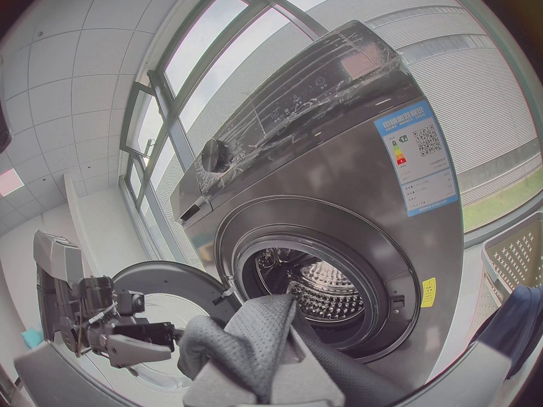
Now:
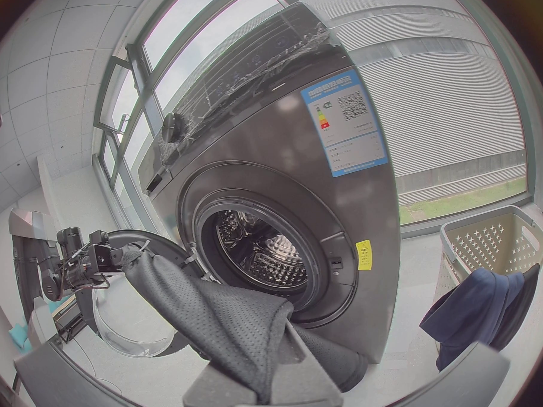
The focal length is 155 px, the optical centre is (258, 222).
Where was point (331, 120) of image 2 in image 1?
[407, 156]
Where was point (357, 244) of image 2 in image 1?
[424, 282]
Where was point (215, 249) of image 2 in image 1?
[254, 283]
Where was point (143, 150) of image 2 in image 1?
[170, 174]
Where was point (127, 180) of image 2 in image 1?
[153, 201]
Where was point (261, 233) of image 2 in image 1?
[299, 261]
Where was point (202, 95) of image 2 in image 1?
[252, 121]
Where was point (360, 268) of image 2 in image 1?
[423, 305]
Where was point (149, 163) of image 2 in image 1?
[183, 191]
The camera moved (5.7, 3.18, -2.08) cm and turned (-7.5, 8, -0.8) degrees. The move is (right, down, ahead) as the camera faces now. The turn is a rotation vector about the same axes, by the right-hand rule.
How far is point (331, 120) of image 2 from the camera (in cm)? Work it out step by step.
In image 1: (407, 156)
Lens distortion: too large to triangulate
Depth: about 14.5 cm
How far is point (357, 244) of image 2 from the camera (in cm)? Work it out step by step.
In image 1: (424, 282)
Lens distortion: too large to triangulate
Depth: about 19.5 cm
